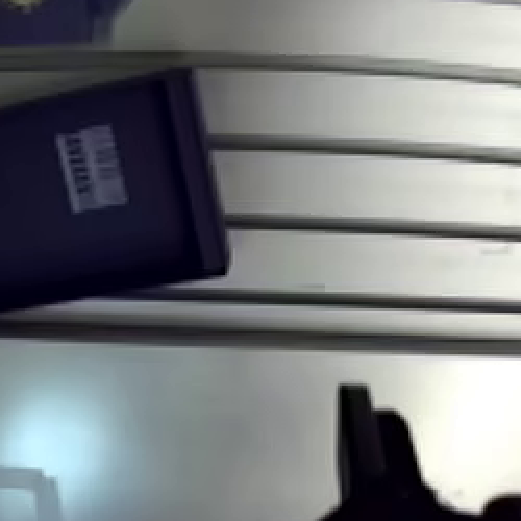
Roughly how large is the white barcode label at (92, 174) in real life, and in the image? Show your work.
Real size ≈ 4.8 cm
Endpoints: (83, 131), (100, 206)
Size in the image = √((100 - 83)² + (206 - 131)²) = 77 px
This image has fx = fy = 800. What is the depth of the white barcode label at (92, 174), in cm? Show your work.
Depth = focal length · real size / size in the image = 800 · 4.8 / 77 = 49.9 cm
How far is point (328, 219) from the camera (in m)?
0.50
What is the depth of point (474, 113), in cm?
46.9
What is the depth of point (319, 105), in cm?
47.0
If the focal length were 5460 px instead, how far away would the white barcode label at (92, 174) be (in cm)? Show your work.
Depth = focal length · real size / size in the image = 5460 · 4.8 / 77 = 340.4 cm
